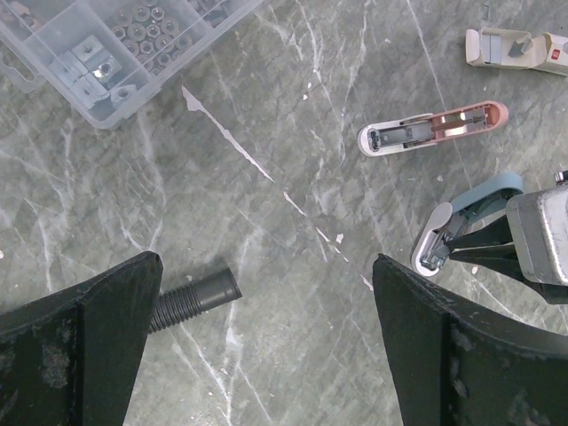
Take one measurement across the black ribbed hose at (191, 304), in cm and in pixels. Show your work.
Actual size ≈ 2.3 cm
Edges: (184, 287), (196, 315)
Size in the image = √((196 - 184)² + (315 - 287)²) = 30 px
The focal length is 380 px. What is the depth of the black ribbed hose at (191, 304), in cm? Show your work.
Depth = focal length · actual size / size in the image = 380 · 2.3 / 30 = 29.1 cm
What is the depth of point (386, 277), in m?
0.130
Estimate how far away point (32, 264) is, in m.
0.273
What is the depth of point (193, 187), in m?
0.299
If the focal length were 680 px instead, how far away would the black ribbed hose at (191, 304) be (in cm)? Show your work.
Depth = focal length · actual size / size in the image = 680 · 2.3 / 30 = 52.1 cm
